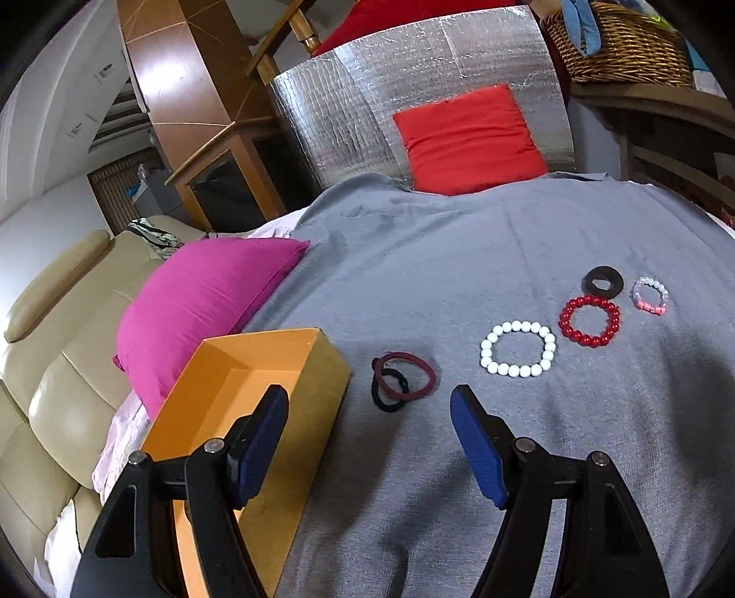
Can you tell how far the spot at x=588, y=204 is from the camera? 13.9 in
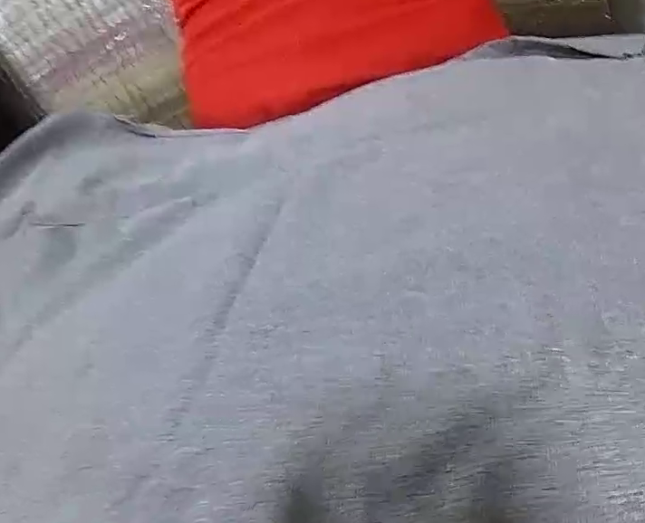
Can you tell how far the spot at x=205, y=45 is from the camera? 27.1 in
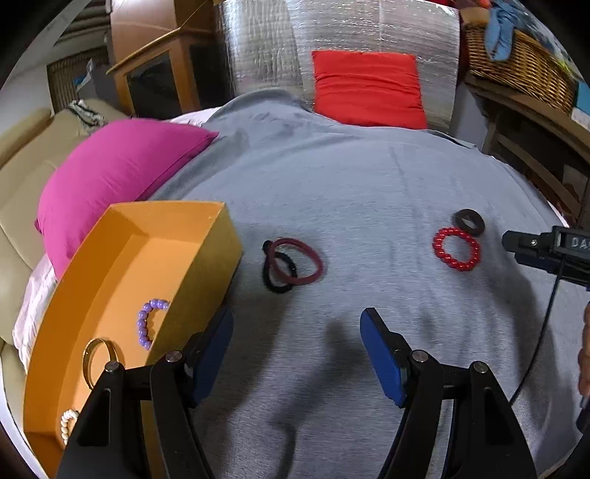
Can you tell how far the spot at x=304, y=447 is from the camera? 4.4 in
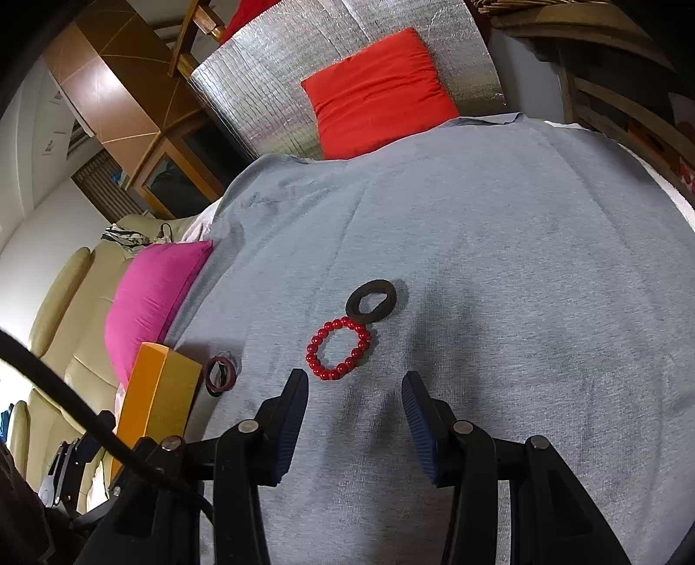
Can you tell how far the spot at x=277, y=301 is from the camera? 13.5 in
